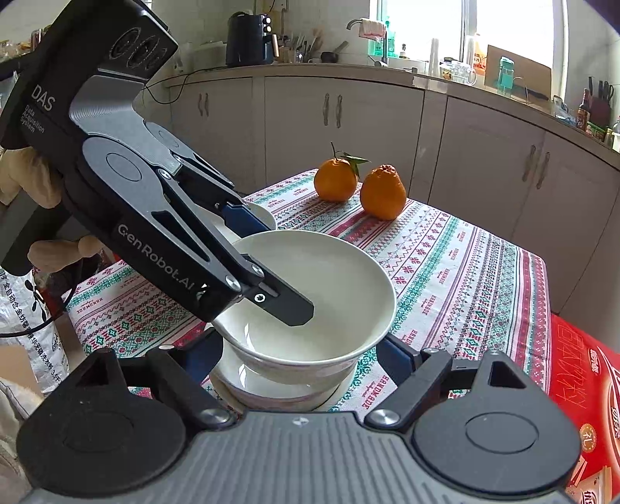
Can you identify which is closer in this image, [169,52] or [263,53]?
[169,52]

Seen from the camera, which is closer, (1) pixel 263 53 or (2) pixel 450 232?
(2) pixel 450 232

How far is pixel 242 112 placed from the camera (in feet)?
4.355

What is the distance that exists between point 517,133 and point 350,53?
1.039 meters

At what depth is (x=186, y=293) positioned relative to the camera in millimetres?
96

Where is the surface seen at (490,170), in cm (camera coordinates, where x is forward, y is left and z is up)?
(83.6, -68.6, 34.4)

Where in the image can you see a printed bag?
[48, 362]

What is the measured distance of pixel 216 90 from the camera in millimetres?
1335

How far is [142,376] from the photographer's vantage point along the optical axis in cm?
8.2

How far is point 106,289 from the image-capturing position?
31.8 cm

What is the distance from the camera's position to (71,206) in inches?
3.02

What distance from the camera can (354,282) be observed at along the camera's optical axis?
17.6 centimetres

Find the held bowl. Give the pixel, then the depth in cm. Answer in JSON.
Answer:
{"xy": [329, 279], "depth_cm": 18.4}

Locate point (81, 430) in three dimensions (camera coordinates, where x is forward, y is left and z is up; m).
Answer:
(0.040, 0.047, -0.035)

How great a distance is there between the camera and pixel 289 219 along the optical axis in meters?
0.470

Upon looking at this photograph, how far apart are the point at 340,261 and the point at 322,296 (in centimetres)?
2.5

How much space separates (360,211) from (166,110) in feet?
5.715

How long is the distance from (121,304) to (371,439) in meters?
0.343

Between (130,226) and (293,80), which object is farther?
(293,80)
